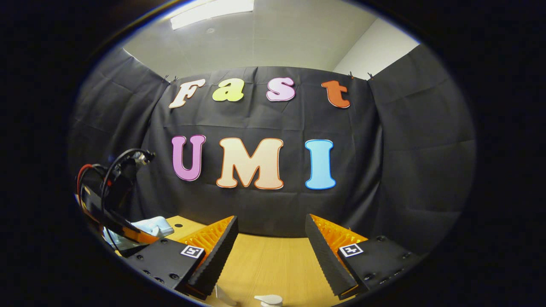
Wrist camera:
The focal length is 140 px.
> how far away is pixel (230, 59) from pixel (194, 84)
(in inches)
Somewhere around 59.7 in.
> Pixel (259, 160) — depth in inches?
Somewhere near 29.8 in.
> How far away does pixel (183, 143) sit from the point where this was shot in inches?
Approximately 29.2 in.
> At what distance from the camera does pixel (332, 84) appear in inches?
Around 33.4 in.
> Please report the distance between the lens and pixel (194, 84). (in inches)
I'd say 34.3 in.
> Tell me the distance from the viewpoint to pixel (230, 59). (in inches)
Around 68.0 in.
